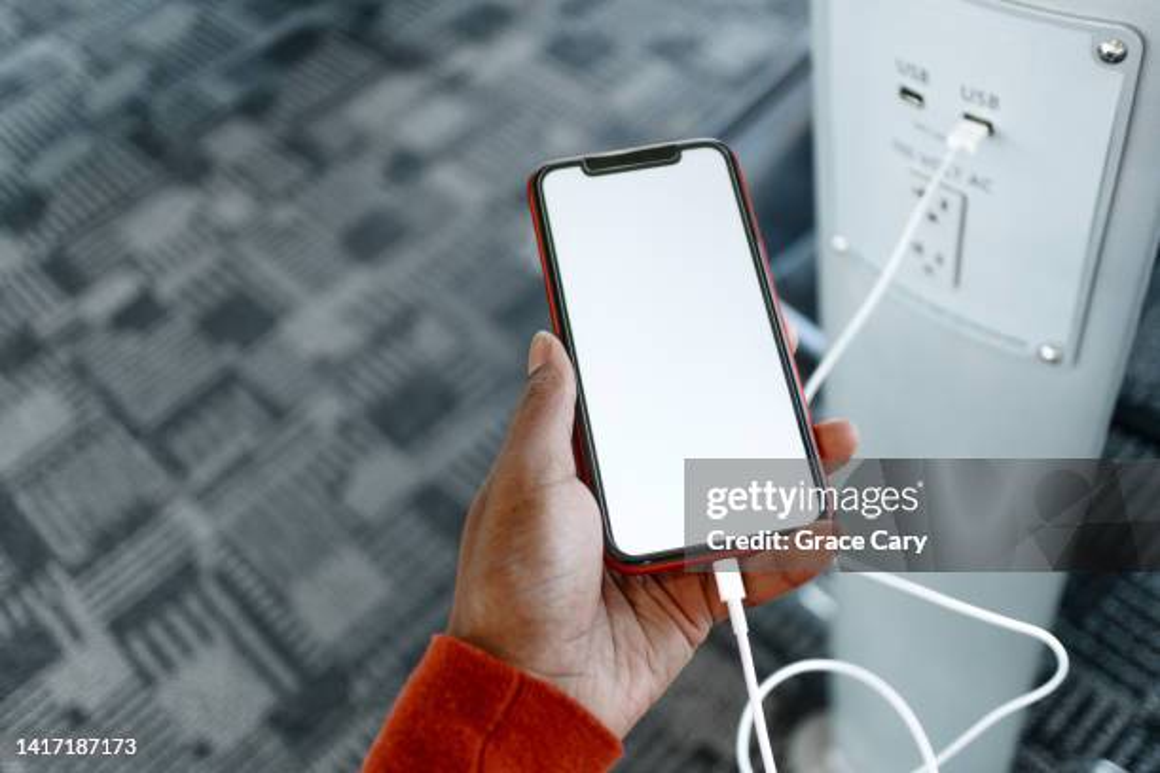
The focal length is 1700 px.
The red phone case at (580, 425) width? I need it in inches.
2.8
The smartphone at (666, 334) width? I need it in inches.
2.9
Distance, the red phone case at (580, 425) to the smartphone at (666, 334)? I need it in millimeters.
45
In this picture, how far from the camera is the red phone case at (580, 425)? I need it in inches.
22.6
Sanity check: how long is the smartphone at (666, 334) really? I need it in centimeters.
14.4
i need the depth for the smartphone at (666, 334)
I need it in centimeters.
58.6
